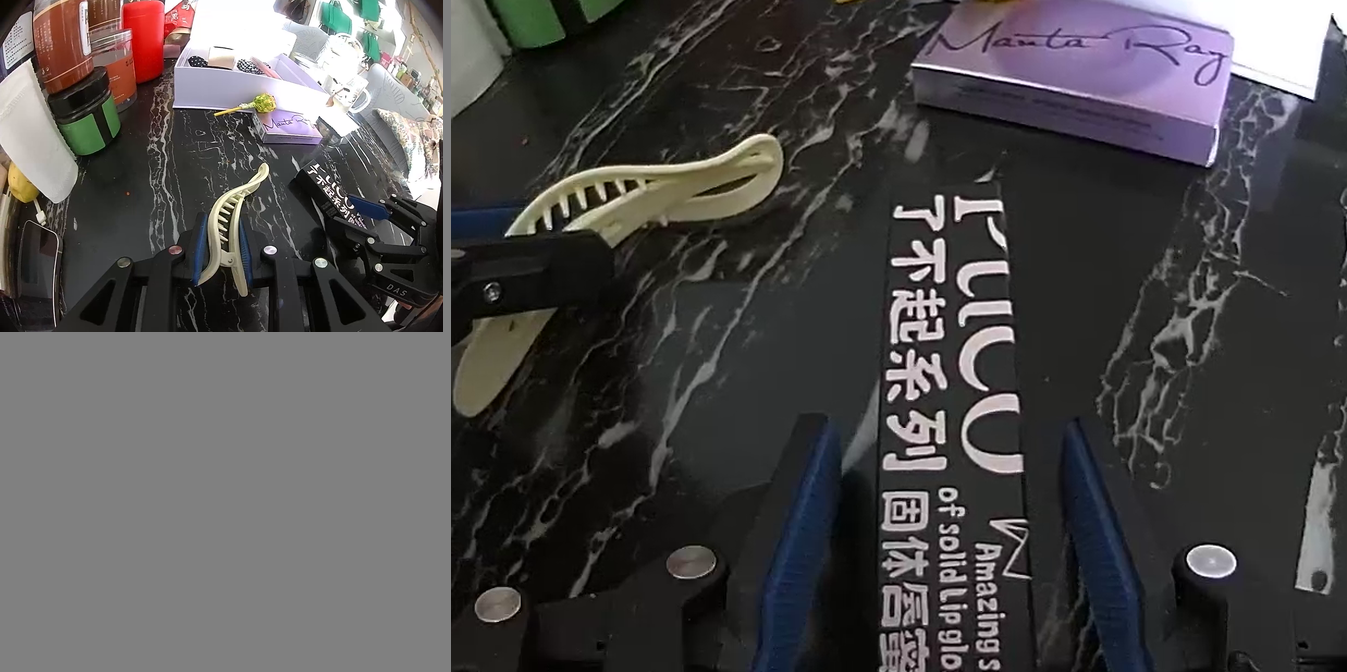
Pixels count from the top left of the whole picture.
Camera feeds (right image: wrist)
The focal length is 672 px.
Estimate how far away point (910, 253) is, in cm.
13.9
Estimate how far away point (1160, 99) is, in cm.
16.7
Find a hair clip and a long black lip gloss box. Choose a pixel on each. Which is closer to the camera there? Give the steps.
Hair clip: at (683, 183), depth ≈ 16.3 cm
Long black lip gloss box: at (949, 384), depth ≈ 11.9 cm
Comparison: 11.9 < 16.3
Closer to the camera: long black lip gloss box
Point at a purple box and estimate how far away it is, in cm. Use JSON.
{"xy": [1074, 68], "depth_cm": 17.9}
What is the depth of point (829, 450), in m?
0.11
